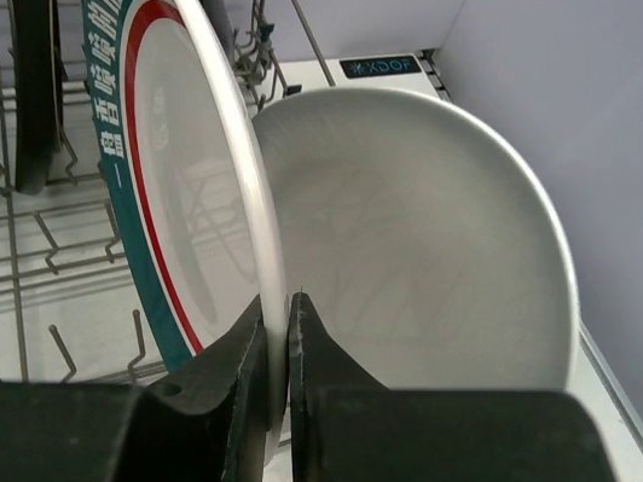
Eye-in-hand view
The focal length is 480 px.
What's the distance to the surface at (162, 199) from the camera position? Answer in a sentence.
Its depth is about 240 millimeters.
At what distance from the camera does the surface at (481, 361) appear? Tell me briefly.
Maybe 184 millimeters.
Is the surface at (11, 16) nearer to the point the photo was taken from than the surface at (509, 309)?
no
What's the extra depth of the surface at (584, 17) beyond the surface at (173, 52)? Tell me briefly.
by 295 millimeters
the depth at the surface at (238, 160)? Tell me briefly.
Around 110 millimeters.
how far the surface at (584, 17) from the surface at (11, 16)
Answer in a sentence.
I'd say 493 millimeters.
Distance between the surface at (509, 309) and the surface at (481, 361) please
Answer in a sentence.
It's about 27 millimeters.
From the surface at (162, 199), how far is the surface at (173, 52)? Answer in a sentence.
The distance is about 83 millimeters.
